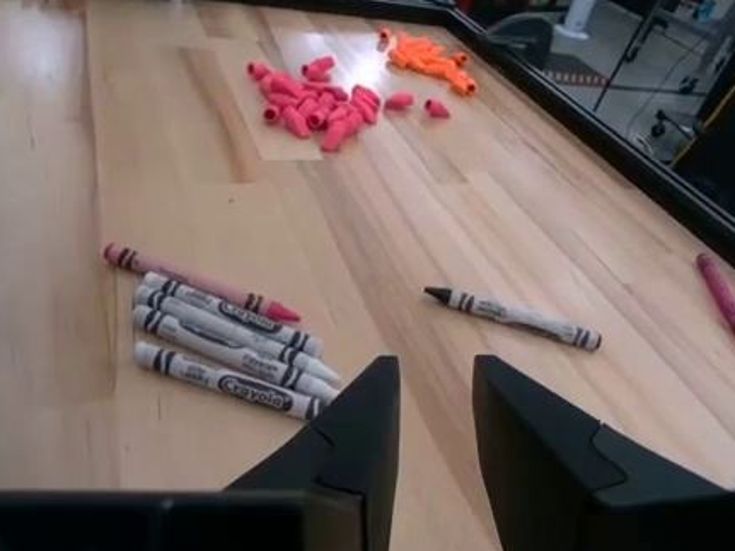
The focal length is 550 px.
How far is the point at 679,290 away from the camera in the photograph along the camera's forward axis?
33.3cm

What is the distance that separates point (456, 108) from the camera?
0.48m

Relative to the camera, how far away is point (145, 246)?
0.27 metres

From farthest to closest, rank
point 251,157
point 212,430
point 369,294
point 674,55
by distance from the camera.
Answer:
point 674,55, point 251,157, point 369,294, point 212,430

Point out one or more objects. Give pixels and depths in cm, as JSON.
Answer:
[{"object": "table", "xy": [563, 208], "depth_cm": 38.1}, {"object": "lone grey crayon", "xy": [510, 318], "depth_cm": 27.2}]

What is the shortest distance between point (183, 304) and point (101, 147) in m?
0.15

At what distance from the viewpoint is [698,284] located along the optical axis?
1.130ft

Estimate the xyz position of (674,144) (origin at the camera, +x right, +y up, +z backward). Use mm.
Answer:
(1609, 687, -2809)

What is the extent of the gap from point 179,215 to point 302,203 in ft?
0.22

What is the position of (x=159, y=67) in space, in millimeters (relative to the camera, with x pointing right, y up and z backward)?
(-155, 155, -418)

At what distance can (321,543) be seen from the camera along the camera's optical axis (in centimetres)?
4.1

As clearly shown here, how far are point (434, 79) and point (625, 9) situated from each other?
4664 mm

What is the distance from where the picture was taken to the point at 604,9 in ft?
14.17

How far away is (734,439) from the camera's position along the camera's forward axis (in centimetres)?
24.6

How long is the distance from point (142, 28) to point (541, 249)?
0.38 meters

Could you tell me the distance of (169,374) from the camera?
21.0 cm

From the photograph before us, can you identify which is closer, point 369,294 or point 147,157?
point 369,294

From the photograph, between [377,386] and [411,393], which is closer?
[377,386]
